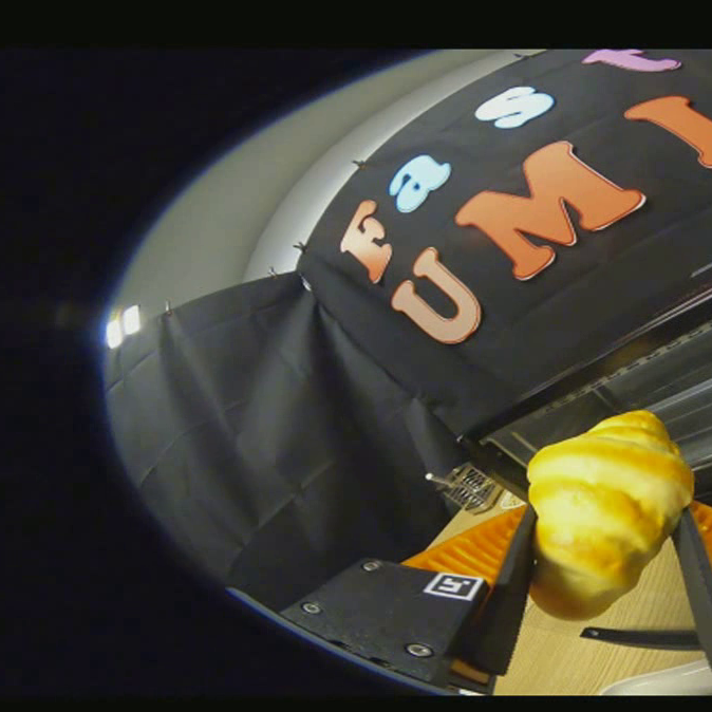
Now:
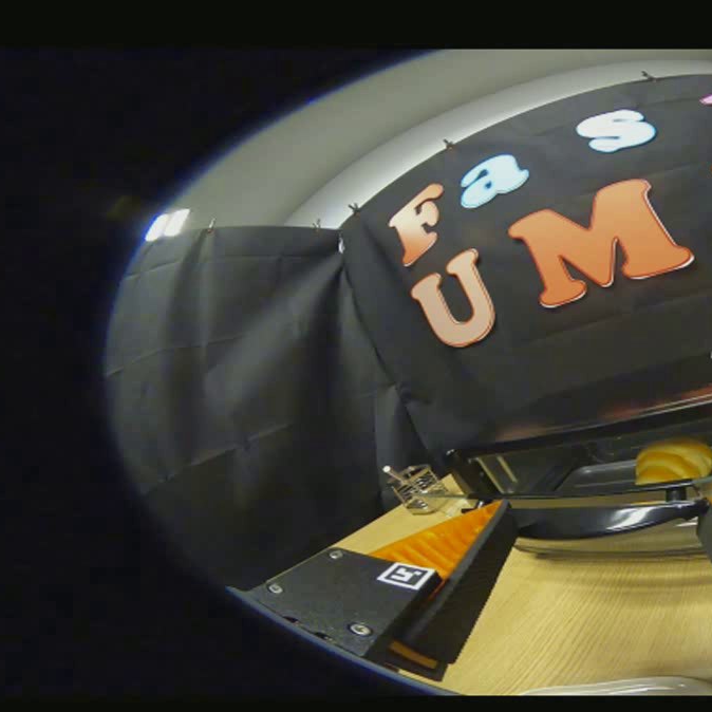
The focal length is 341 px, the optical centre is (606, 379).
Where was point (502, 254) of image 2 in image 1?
[459, 243]
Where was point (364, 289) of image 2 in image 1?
[347, 316]
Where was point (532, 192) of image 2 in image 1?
[462, 181]
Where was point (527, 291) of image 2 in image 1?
[499, 270]
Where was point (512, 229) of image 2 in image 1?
[459, 218]
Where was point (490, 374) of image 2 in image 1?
[498, 359]
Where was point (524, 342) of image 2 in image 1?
[517, 319]
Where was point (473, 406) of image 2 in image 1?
[489, 395]
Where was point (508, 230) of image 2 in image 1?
[455, 220]
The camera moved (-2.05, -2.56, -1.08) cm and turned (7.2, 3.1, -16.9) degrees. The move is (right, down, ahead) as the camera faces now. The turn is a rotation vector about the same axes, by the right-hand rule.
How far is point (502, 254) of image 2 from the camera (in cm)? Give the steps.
Same point in image 1: (459, 243)
Lens distortion: too large to triangulate
Estimated depth ~ 73.1 cm
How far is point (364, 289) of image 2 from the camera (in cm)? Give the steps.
Same point in image 1: (347, 316)
Lens distortion: too large to triangulate
Estimated depth ~ 87.4 cm
